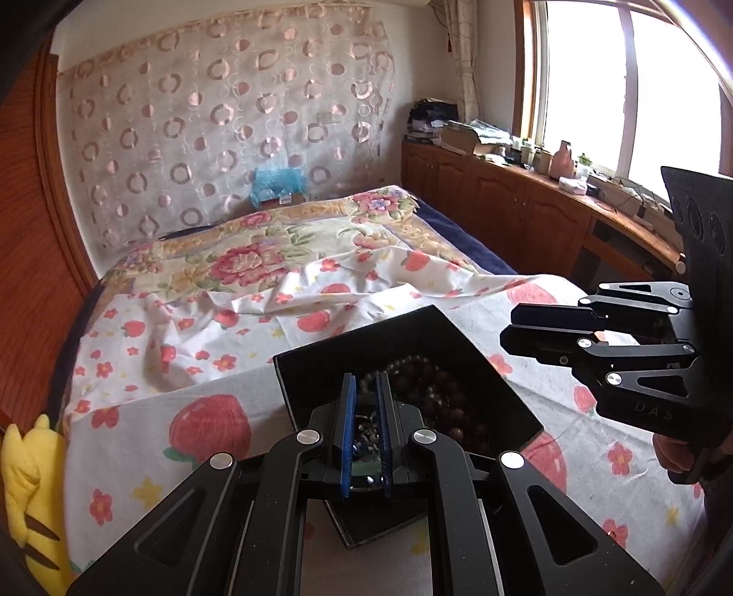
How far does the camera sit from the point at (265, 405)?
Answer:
8.3 in
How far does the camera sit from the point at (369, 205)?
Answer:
48.2 in
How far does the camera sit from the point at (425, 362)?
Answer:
8.6 in
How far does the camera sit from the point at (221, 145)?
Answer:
54.8 in
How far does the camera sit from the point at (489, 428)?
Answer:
6.5 in
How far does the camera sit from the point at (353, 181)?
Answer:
75.3 in
